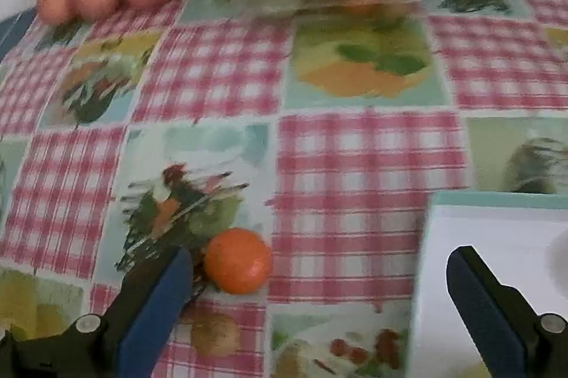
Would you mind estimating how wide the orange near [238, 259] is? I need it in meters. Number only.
0.035

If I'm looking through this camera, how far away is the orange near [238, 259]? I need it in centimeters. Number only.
17.3

